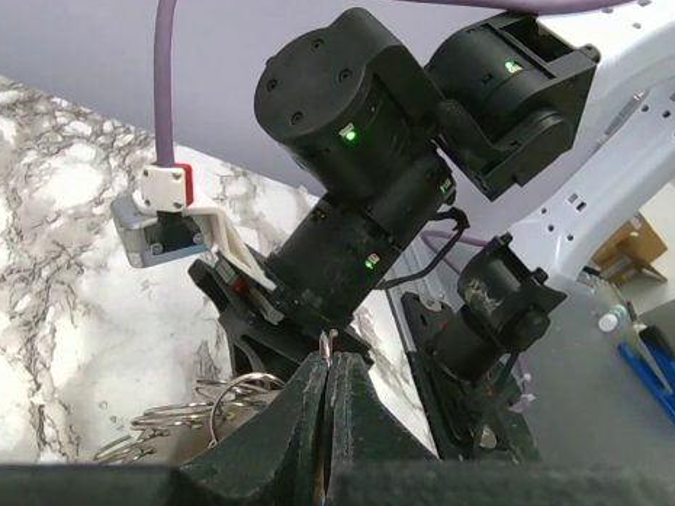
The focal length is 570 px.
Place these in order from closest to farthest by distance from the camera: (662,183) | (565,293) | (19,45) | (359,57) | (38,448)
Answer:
(359,57), (38,448), (662,183), (565,293), (19,45)

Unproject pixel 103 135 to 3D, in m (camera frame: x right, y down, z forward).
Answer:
(-0.237, -0.119, 0.595)

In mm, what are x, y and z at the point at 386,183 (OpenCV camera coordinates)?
(25, -35, 288)

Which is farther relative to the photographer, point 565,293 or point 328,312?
point 565,293

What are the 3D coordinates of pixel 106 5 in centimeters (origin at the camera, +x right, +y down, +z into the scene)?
(-23.4, -25.1, 60.2)

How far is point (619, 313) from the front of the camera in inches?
35.99

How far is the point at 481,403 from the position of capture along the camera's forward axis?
1.783ft

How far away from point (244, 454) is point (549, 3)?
12.69 inches

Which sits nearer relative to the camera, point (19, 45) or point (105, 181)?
point (105, 181)

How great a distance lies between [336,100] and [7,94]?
1.512 feet

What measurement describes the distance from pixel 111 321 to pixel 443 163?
0.865 ft

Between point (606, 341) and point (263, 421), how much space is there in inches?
34.03

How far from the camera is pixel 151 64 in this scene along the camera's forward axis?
0.642m

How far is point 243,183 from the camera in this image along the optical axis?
2.173 feet

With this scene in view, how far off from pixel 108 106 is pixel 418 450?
26.13 inches

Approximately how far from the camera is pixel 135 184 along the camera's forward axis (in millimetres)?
558

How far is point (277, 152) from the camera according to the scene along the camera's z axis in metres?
0.733

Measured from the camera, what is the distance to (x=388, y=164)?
27.8 centimetres

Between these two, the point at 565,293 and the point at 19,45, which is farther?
the point at 19,45

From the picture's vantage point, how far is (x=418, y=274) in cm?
58.5

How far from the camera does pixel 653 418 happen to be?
72.9cm

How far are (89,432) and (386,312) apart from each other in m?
0.339

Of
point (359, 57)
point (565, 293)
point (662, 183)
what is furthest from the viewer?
point (565, 293)
